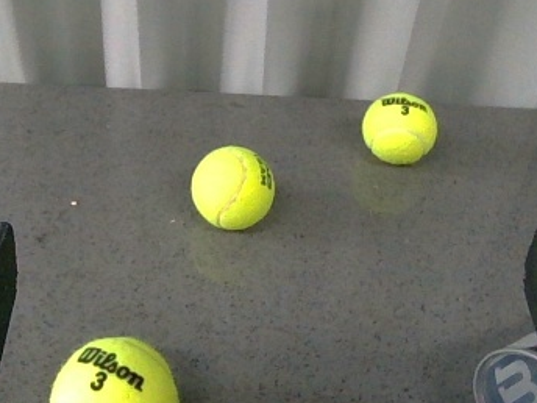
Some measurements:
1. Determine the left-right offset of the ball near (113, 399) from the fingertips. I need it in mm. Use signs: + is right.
-56
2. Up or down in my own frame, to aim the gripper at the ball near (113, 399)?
down
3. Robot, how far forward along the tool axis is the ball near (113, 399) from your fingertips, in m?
0.120
